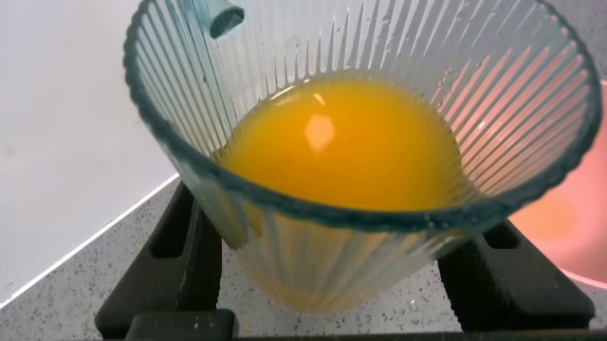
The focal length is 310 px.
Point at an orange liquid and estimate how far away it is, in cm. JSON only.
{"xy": [346, 141], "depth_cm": 11.2}
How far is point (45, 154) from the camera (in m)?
0.230
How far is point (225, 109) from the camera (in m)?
0.108
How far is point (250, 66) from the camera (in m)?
0.111
